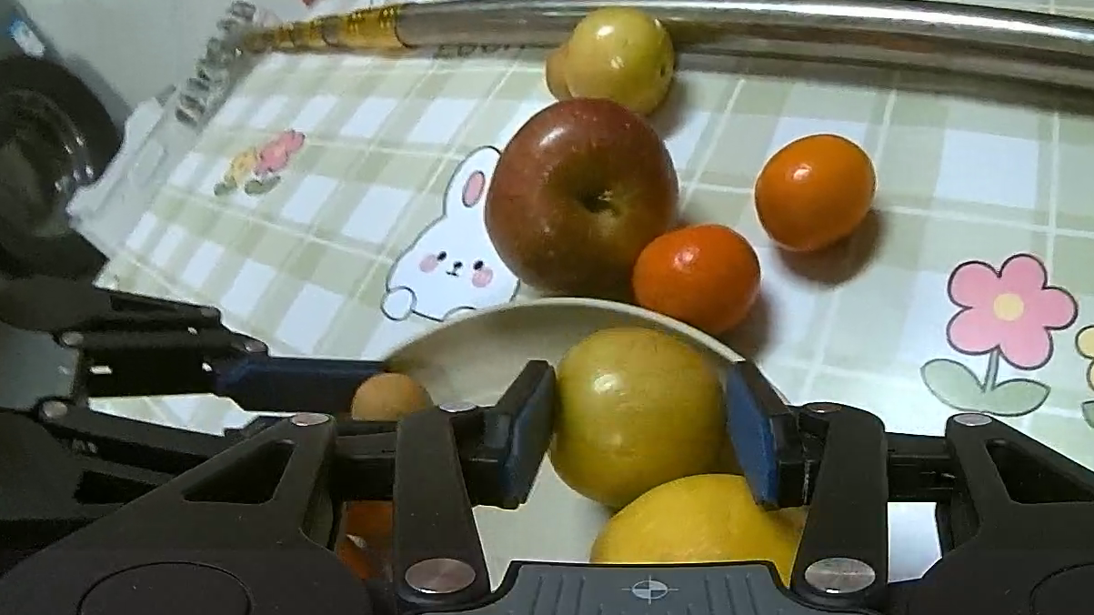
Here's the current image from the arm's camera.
Imagine walking toward the camera from a point far beyond both objects along its line of sight. Which would you reach first, the yellow round fruit at (639, 400) or the dark apple at (584, 183)? -> the dark apple
Rotating the picture 90 degrees counterclockwise, which would sit farther right, the dark apple at (584, 183) or the yellow round fruit at (639, 400)? -> the yellow round fruit
Assuming identical actual sizes, which would cover fewer pixels: the smooth yellow-green round fruit at (619, 51) or the yellow round fruit at (639, 400)? -> the smooth yellow-green round fruit
